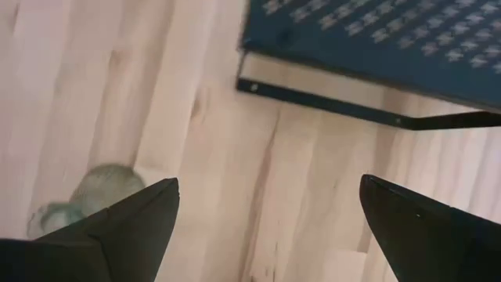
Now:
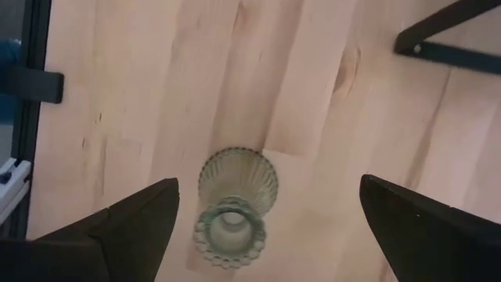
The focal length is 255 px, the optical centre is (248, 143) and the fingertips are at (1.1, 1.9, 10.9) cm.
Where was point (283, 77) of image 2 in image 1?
[150, 107]
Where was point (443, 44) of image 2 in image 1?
[273, 85]
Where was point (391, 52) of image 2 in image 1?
[234, 90]
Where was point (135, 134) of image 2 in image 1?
[20, 148]
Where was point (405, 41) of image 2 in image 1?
[244, 81]
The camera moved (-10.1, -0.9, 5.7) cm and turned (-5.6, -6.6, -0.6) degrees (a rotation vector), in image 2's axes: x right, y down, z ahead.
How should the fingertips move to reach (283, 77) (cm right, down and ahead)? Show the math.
In image 1: (150, 107)
Lens distortion: small
Corrected for the turn = (150, 107) rotated by (5.6, 6.6, 0.6) degrees = (181, 82)
Parallax in x = 181 - 283 = -102 px
Pixels from centre = 181 - 248 = -67 px
Depth = (focal length · move right - pixels from centre · move ahead) / parallax = (255 · (-10.1) - (-67) · 5.7) / (-102) = (-2575.5 - (-381.9)) / (-102) = -2193.6 / (-102) = 21.5 cm
Right of the camera = (x - centre x) · depth / focal length = (283 - 248) · 21.5 / 255 = 3.0 cm
Down from the camera = (y - centre y) · depth / focal length = (77 - 143) · 21.5 / 255 = -5.6 cm
From the fingertips = (right, down, depth) - fingertips = (3.0, -5.6, 21.5) - (1.1, 1.9, 10.9) = (1.9, -7.5, 10.6) cm
Between the fingers? no
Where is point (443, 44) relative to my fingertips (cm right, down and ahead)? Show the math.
In image 1: (273, 85)
Lens distortion: small
Corrected for the turn = (273, 85) rotated by (5.6, 6.6, 0.6) degrees = (305, 57)
Parallax in x = 305 - 443 = -138 px
Pixels from centre = 305 - 248 = 57 px
Depth = (focal length · move right - pixels from centre · move ahead) / parallax = (255 · (-10.1) - 57 · 5.7) / (-138) = (-2575.5 - 324.9) / (-138) = -2900.4 / (-138) = 21.0 cm
Right of the camera ≈ 16.3 cm
Down from the camera ≈ -8.3 cm
From the fingertips = (right, down, depth) - fingertips = (16.3, -8.3, 21.0) - (1.1, 1.9, 10.9) = (15.2, -10.2, 10.1) cm
Between the fingers? no
